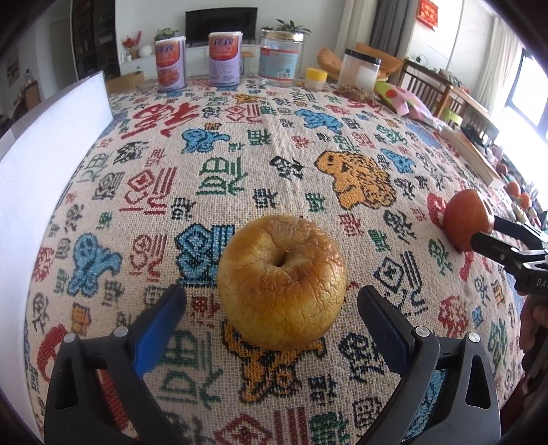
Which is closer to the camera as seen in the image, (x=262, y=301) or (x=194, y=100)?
(x=262, y=301)

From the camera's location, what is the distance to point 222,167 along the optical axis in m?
0.195

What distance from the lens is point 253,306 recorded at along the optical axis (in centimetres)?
7.8

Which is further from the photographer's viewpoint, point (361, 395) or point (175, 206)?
point (175, 206)

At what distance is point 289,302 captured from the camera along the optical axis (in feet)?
0.252

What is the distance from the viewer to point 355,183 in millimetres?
199

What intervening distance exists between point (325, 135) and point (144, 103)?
335 millimetres

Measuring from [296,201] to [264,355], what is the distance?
0.399ft

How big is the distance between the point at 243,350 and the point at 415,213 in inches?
8.17

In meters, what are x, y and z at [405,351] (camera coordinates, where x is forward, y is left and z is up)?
(0.056, -0.049, -0.046)

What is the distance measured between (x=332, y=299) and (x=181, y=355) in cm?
9.1

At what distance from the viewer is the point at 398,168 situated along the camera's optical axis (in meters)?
0.234

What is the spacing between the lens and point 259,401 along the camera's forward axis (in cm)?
8.8

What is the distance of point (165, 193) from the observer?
170mm

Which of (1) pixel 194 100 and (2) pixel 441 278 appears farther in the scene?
(1) pixel 194 100

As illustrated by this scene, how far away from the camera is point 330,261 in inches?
3.44

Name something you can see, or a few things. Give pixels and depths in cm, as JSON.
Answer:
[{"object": "yellow apple", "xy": [282, 282], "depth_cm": 8.0}]

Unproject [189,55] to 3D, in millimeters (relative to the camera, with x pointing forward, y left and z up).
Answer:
(1792, 985, 2064)
